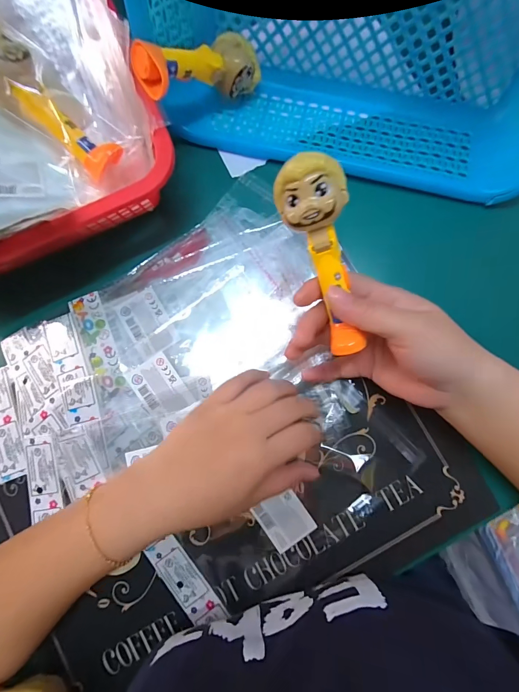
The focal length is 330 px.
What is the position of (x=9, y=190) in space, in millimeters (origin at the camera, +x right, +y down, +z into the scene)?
(-207, -129, 269)

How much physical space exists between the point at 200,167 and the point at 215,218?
55mm

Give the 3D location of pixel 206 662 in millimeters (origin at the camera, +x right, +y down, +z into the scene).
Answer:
(-33, 197, 202)

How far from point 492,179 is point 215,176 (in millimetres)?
257

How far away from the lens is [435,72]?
29.2 cm

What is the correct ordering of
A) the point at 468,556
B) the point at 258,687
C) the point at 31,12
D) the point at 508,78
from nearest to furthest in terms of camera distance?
the point at 258,687
the point at 31,12
the point at 508,78
the point at 468,556

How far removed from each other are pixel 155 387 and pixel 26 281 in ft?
0.681

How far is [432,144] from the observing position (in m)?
0.314

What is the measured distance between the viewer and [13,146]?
0.907 ft

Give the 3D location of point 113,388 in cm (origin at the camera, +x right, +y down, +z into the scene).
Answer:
(-13.0, 3.8, 28.8)

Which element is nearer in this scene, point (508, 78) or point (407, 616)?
point (407, 616)

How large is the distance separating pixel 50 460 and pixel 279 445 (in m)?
0.207

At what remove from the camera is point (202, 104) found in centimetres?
32.0

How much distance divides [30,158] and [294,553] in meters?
0.403

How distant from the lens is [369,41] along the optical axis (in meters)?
0.286

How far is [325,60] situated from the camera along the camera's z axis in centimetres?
30.4

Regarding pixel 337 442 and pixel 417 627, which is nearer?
pixel 417 627

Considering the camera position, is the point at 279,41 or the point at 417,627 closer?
the point at 417,627

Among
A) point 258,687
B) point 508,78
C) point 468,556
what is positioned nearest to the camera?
point 258,687

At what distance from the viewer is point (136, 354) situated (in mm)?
293

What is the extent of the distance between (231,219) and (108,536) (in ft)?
0.910

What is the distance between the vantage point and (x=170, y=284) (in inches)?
11.94

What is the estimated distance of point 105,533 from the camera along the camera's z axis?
0.216 meters
